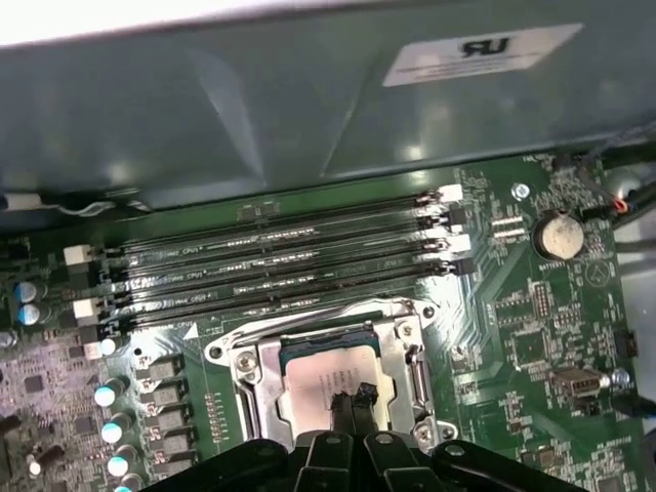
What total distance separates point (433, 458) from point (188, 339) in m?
0.114

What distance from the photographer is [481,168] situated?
0.186 meters

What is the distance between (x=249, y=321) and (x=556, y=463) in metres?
0.159

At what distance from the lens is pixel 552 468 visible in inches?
7.49

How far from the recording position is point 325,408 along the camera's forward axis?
17.2 centimetres

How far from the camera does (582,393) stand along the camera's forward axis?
177 mm

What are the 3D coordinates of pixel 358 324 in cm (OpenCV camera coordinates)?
(1.4, 3.1, 17.5)

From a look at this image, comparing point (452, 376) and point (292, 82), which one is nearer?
point (292, 82)

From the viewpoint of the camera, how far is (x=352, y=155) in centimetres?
13.6

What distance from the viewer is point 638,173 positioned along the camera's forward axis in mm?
210

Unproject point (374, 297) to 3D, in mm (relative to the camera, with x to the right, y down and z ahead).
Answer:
(21, 20, 179)

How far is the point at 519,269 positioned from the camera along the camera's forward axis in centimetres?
18.8

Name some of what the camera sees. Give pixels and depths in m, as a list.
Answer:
- motherboard socket (247, 370): 0.171 m

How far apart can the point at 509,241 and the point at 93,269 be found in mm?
178

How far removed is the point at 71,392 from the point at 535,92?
7.85 inches

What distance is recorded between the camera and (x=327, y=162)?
141mm

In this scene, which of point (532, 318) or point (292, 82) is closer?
point (292, 82)
